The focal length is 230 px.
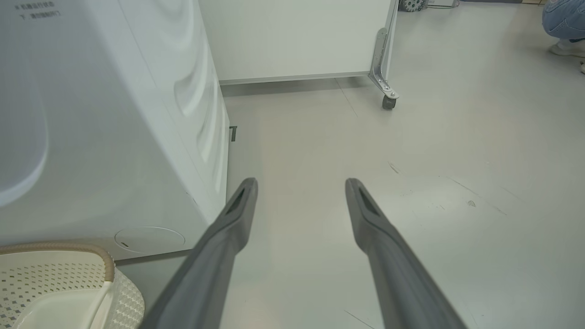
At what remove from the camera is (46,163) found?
0.758 ft

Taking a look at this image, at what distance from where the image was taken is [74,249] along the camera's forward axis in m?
0.314

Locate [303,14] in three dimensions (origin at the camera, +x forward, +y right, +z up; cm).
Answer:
(69.6, 3.8, 53.0)

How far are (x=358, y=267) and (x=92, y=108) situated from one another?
0.453 metres

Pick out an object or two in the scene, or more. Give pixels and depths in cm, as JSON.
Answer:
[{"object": "caster", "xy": [388, 101], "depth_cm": 78.4}, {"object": "basket", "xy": [55, 248], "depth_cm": 31.3}]

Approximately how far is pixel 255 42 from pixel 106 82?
664 millimetres

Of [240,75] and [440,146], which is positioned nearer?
[440,146]

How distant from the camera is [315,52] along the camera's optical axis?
0.782 metres

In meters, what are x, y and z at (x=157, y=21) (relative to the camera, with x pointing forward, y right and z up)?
(0.251, -0.154, 0.185)

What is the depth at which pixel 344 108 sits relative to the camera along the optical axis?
82.6cm

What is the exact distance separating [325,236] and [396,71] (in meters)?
0.950

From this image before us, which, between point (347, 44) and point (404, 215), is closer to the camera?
point (404, 215)

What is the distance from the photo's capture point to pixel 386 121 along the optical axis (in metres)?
0.759

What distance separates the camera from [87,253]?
1.041ft

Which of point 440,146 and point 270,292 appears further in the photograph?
point 440,146

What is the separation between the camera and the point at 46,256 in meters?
0.318

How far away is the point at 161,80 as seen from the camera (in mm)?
249

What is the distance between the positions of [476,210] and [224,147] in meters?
0.640
